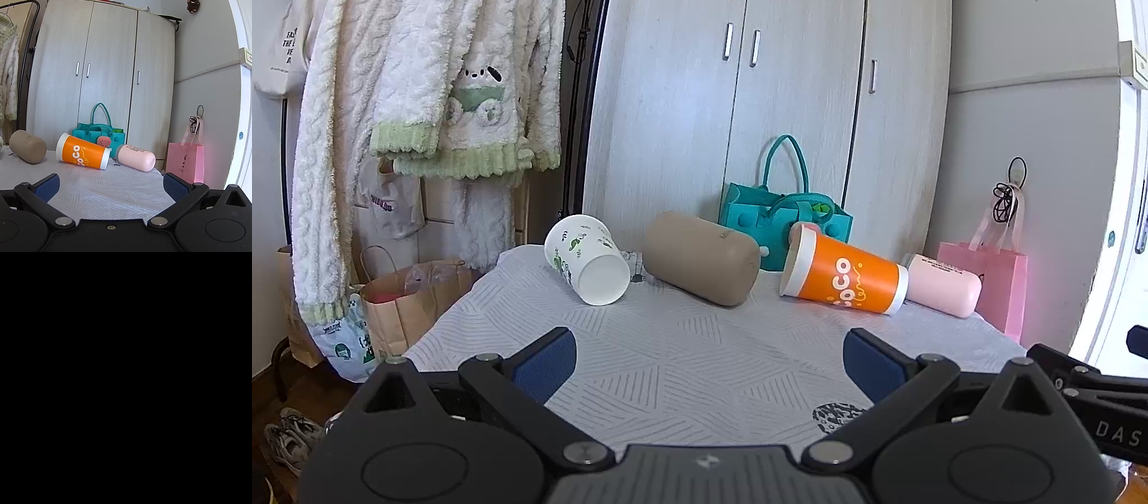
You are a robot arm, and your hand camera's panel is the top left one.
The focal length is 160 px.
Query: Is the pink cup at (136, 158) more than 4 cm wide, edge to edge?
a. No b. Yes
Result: b
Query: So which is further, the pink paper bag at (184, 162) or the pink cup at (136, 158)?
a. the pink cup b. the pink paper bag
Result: b
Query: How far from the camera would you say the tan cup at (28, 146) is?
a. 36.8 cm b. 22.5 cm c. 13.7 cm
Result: a
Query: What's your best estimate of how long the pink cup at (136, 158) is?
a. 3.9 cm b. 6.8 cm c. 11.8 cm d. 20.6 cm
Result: c
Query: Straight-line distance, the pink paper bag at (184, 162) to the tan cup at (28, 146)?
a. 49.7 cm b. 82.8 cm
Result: b
